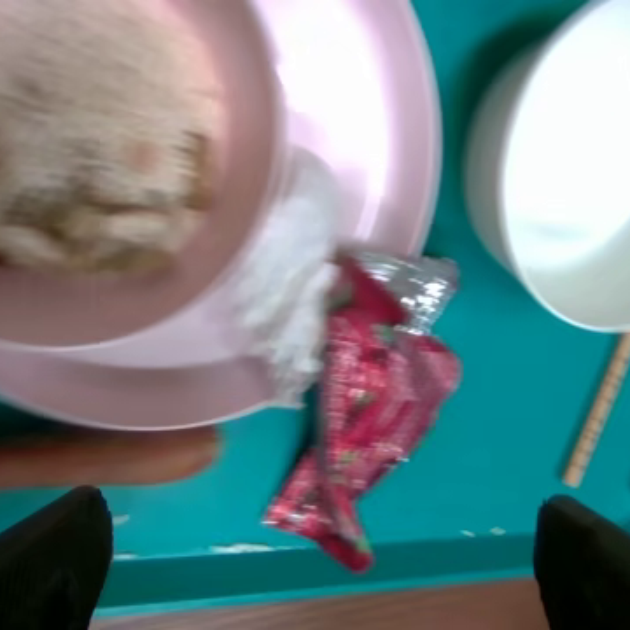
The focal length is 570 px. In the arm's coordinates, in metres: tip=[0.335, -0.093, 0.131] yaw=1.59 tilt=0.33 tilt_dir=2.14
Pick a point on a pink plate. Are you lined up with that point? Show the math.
Pink plate: at (361, 86)
Going straight down, the gripper lands at: (226, 314)
Error right in the image ≈ 0.051 m
Error up in the image ≈ 0.081 m
Image right, in the arm's axes = (cos(yaw), sin(yaw)) = (cos(1.59), sin(1.59)) = (-0.019, 1.000)
Image up, in the arm's axes = (-sin(yaw), cos(yaw)) = (-1.000, -0.019)
Move = error right · image right + error up · image up = 0.051 · (-0.019, 1.000) + 0.081 · (-1.000, -0.019) = (-0.082, 0.049) m
New position = tip + move = (0.335, -0.093) + (-0.082, 0.049) = (0.253, -0.044) m
Distance to move = √((-0.082)² + 0.049²) = 0.096 m
Lined up (within 0.02 m)? 0.096 ≥ 0.02, so no
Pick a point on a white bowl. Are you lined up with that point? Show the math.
White bowl: at (625, 149)
Going straight down, the gripper lands at: (226, 314)
Error right in the image ≈ 0.174 m
Error up in the image ≈ 0.061 m
Image right, in the arm's axes = (cos(yaw), sin(yaw)) = (cos(1.59), sin(1.59)) = (-0.019, 1.000)
Image up, in the arm's axes = (-sin(yaw), cos(yaw)) = (-1.000, -0.019)
Move = error right · image right + error up · image up = 0.174 · (-0.019, 1.000) + 0.061 · (-1.000, -0.019) = (-0.064, 0.173) m
New position = tip + move = (0.335, -0.093) + (-0.064, 0.173) = (0.271, 0.080) m
Distance to move = √((-0.064)² + 0.173²) = 0.184 m
Lined up (within 0.02 m)? 0.184 ≥ 0.02, so no
